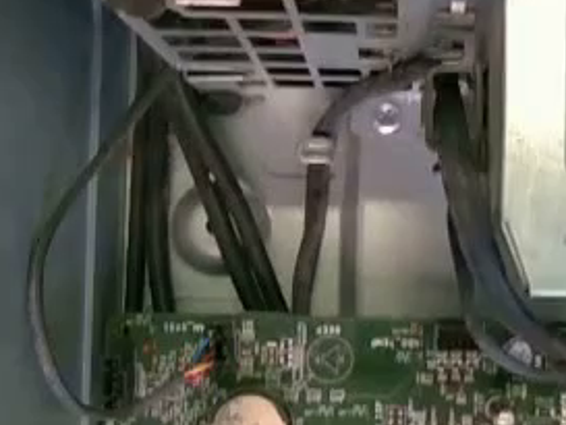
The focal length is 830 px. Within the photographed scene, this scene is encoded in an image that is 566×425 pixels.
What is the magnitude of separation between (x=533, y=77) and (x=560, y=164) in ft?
0.051

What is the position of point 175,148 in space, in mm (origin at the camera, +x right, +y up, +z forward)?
(-30, 18, 245)

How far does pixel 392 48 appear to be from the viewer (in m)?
0.184

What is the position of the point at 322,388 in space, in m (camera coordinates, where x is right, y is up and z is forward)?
(0.011, -0.047, 0.219)

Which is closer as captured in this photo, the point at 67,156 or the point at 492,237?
the point at 492,237

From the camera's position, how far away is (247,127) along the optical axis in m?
0.245

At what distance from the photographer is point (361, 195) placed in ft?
0.775

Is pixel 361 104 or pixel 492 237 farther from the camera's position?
pixel 361 104

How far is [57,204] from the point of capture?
0.661 feet

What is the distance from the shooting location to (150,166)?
24.3 cm

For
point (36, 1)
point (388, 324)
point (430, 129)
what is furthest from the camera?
point (388, 324)

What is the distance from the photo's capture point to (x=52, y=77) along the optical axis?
7.84 inches

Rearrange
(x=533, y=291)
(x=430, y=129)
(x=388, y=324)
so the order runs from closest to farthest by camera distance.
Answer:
(x=533, y=291)
(x=430, y=129)
(x=388, y=324)

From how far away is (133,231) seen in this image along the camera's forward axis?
242 mm

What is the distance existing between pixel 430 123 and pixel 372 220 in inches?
2.86

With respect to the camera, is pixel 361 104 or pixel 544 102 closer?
pixel 544 102

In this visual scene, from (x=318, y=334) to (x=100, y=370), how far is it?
0.188ft

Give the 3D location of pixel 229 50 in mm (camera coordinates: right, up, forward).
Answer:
(-12, 37, 196)

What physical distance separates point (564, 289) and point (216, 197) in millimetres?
121

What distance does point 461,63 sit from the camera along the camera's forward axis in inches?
6.36

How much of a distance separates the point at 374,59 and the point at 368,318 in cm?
6.9

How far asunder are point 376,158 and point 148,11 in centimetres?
9.2

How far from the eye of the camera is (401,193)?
0.234 m
